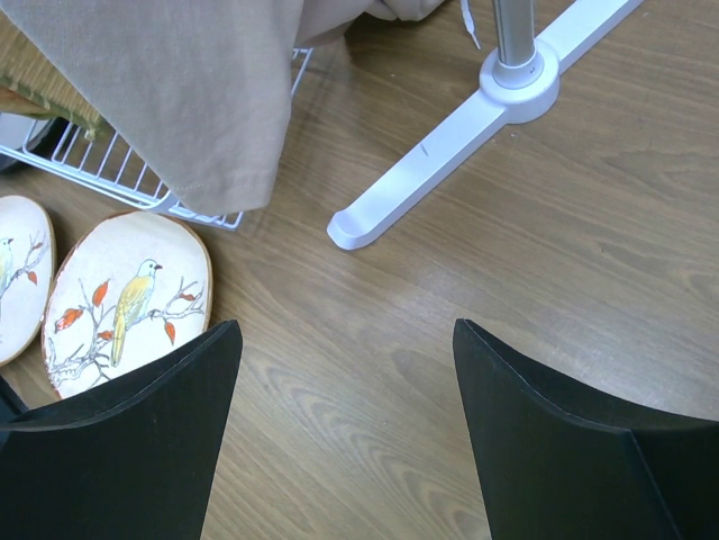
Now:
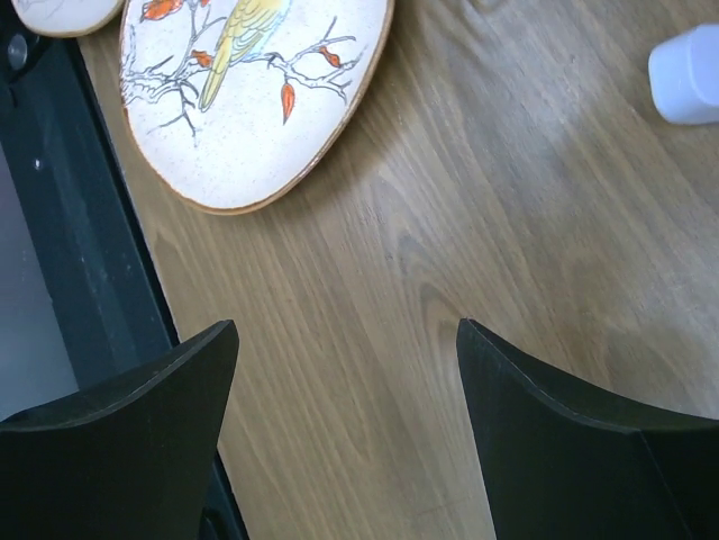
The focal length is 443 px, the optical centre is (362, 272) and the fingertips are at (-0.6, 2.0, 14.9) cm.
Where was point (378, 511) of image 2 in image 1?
out of view
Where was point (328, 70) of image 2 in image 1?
[188, 304]
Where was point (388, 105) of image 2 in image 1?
[229, 306]
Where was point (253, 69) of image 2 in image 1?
[143, 324]
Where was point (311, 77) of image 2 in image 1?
[180, 312]
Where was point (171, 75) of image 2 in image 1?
[85, 355]
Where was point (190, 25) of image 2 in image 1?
[91, 320]
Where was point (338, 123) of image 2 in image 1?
[203, 325]
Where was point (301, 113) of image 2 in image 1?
[181, 333]
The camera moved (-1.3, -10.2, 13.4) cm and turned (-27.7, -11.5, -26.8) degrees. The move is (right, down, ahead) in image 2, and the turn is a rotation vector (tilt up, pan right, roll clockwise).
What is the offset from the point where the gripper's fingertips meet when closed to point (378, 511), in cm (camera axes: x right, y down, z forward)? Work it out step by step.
Same point in image 1: out of view, so can't triangulate
Depth by eye ≈ 24.7 cm
Right of the camera = (x − centre x) × depth ÷ focal length = (378 − 362) × 24.7 ÷ 443 = 0.9 cm
Down from the camera = (y − centre y) × depth ÷ focal length = (511 − 272) × 24.7 ÷ 443 = 13.3 cm
Offset = (right, down, depth) − fingertips = (0.9, 13.3, 24.7) − (-0.6, 2.0, 14.9) = (1.5, 11.3, 9.8) cm
Is that point where the fingertips would close? no
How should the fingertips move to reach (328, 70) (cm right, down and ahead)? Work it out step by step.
Same point in image 1: (188, 304)
Lens distortion: small
Without the rotation = (188, 304) rotated by (27.7, 11.5, 26.8) degrees = (325, 20)
Shift in y = 20 − 70 = -50 px
Pixels from centre = 20 − 272 = -252 px
Depth = (focal length × move down − pixels from centre × move ahead) ÷ shift = (443 × (-10.2) − (-252) × 13.4) ÷ (-50) = (-4518.6 − (-3376.8)) ÷ (-50) = -1141.8 ÷ (-50) = 22.8 cm
Right of the camera = (x − centre x) × depth ÷ focal length = (328 − 362) × 22.8 ÷ 443 = -1.7 cm
Down from the camera = (y − centre y) × depth ÷ focal length = (70 − 272) × 22.8 ÷ 443 = -10.4 cm
Offset = (right, down, depth) − fingertips = (-1.7, -10.4, 22.8) − (-0.6, 2.0, 14.9) = (-1.1, -12.4, 7.9) cm
Is that point where the fingertips would close? no
